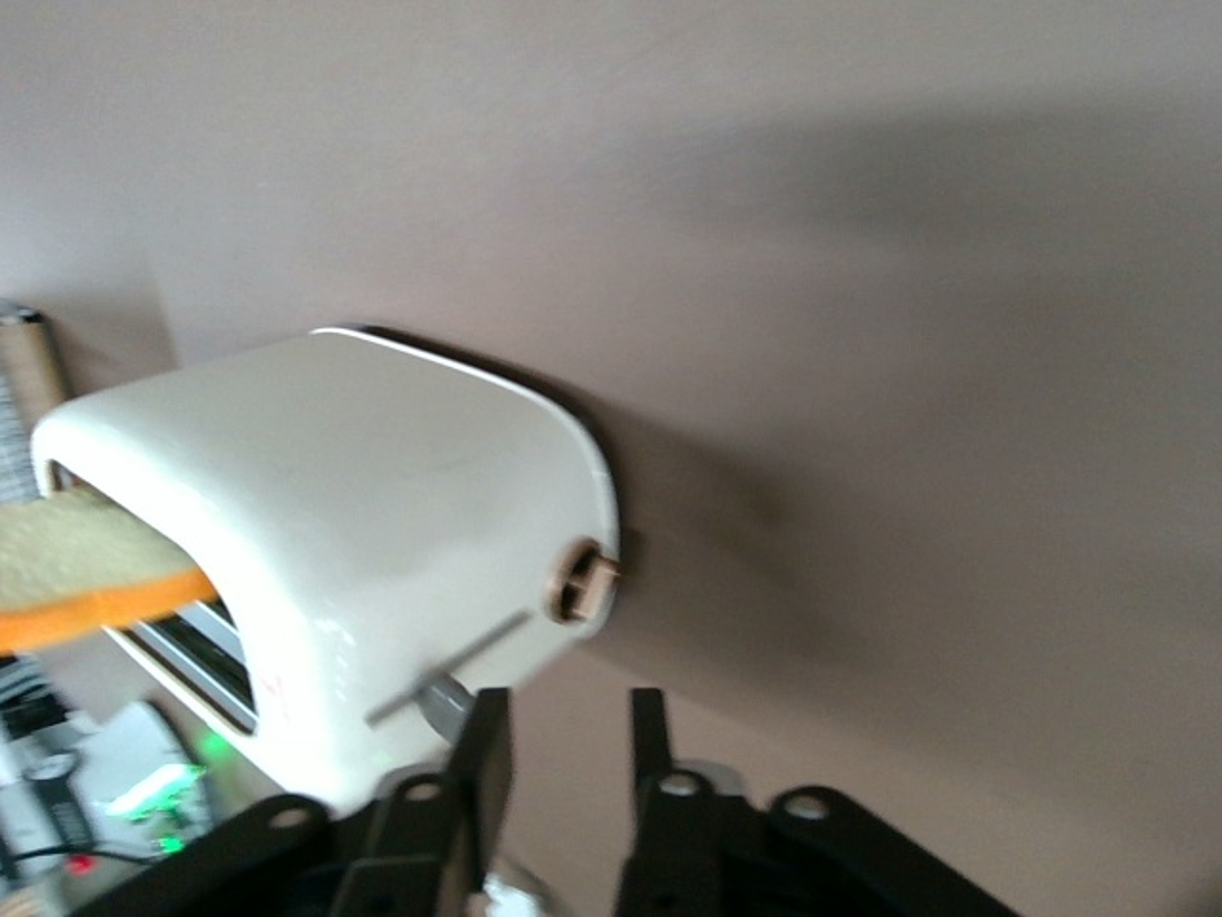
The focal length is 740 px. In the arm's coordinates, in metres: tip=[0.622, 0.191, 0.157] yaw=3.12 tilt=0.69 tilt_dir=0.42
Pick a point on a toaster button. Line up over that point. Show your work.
Toaster button: pixel (442, 700)
Where the gripper would land: (853, 461)
Error right in the image ≈ -0.089 m
Error up in the image ≈ -0.064 m
Image right, in the arm's axes = (cos(yaw), sin(yaw)) = (cos(3.12), sin(3.12)) = (-1.000, 0.022)
Image up, in the arm's axes = (-sin(yaw), cos(yaw)) = (-0.022, -1.000)
Move = error right × image right + error up × image up = -0.089 × (-1.000, 0.022) + (-0.064) × (-0.022, -1.000) = (0.090, 0.062) m
Target = tip + move = (0.622, 0.191) + (0.090, 0.062) = (0.712, 0.253) m
Distance to move = √(0.090² + 0.062²) = 0.109 m
Already lined up (within 0.02 m)? 0.109 ≥ 0.02, so no
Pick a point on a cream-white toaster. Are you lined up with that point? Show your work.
Cream-white toaster: pixel (361, 535)
Where the gripper would land: (853, 461)
Error right in the image ≈ -0.117 m
Error up in the image ≈ -0.008 m
Image right, in the arm's axes = (cos(yaw), sin(yaw)) = (cos(3.12), sin(3.12)) = (-1.000, 0.022)
Image up, in the arm's axes = (-sin(yaw), cos(yaw)) = (-0.022, -1.000)
Move = error right × image right + error up × image up = -0.117 × (-1.000, 0.022) + (-0.008) × (-0.022, -1.000) = (0.117, 0.005) m
Target = tip + move = (0.622, 0.191) + (0.117, 0.005) = (0.739, 0.196) m
Distance to move = √(0.117² + 0.005²) = 0.117 m
Lined up (within 0.02 m)? 0.117 ≥ 0.02, so no
